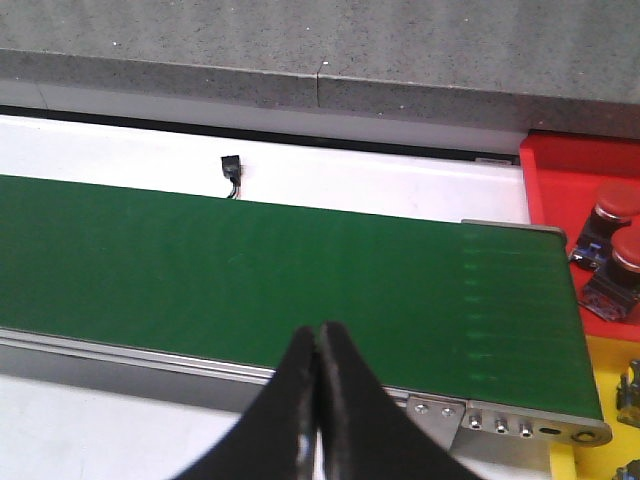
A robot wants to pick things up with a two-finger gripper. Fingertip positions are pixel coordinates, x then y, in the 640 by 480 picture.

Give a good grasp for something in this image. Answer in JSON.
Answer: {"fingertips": [[213, 162], [254, 181]]}

